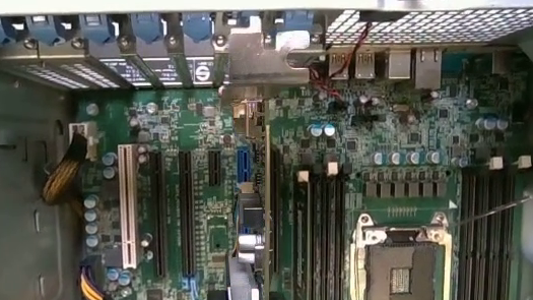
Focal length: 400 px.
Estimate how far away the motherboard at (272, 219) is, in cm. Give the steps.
Actual span ≈ 31.7 cm
Endpoints: (83, 219), (519, 219)
Apparent span = 519 - 83 = 436 px
Distance = focal length * actual span / apparent span = 400 * 31.7 / 436 = 29.1 cm
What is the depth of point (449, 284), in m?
0.294
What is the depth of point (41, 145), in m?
0.241
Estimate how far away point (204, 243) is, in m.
0.290
